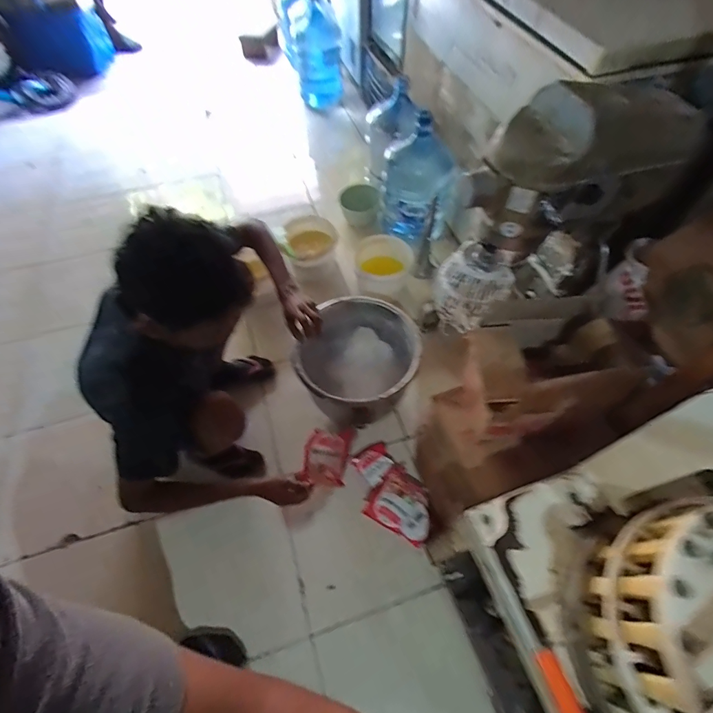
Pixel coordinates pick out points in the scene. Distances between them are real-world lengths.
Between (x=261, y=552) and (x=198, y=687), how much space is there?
97.9 centimetres

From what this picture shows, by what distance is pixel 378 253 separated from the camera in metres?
1.434

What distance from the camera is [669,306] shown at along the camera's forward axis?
958 millimetres

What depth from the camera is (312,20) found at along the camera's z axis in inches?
83.73

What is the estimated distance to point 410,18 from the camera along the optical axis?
5.310ft

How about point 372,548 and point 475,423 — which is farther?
point 372,548

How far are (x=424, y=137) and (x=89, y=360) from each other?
1291mm

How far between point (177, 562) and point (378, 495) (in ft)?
1.871

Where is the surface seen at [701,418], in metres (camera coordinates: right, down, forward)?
(0.342, 0.062, 0.383)

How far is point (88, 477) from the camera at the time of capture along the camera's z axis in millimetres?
1311

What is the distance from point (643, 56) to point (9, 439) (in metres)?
2.058

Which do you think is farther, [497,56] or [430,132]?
[430,132]

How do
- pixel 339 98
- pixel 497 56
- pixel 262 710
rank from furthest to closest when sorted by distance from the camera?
pixel 339 98 → pixel 497 56 → pixel 262 710

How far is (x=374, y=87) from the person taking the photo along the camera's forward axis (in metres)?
2.179

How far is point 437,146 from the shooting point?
1.430 m

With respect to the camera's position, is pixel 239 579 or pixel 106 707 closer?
pixel 106 707

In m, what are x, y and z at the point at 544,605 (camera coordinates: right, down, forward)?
(0.258, 0.342, 0.529)

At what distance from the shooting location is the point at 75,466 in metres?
1.310

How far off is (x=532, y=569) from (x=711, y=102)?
1.194m

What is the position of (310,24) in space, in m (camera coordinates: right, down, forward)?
(-0.253, -1.833, 2.133)

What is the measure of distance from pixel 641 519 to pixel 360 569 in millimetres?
755

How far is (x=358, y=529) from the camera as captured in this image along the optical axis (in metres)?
1.081

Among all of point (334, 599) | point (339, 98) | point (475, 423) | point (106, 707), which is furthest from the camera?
point (339, 98)
